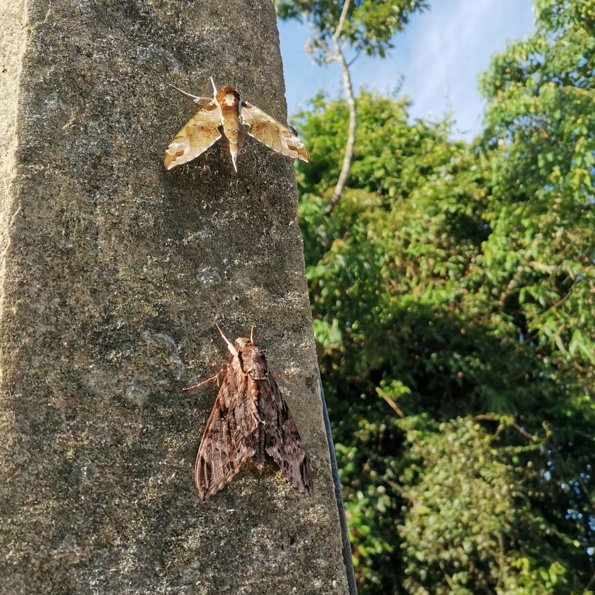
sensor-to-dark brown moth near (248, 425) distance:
19.0 inches
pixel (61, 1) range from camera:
20.9 inches
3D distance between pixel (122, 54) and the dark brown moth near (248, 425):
7.1 inches
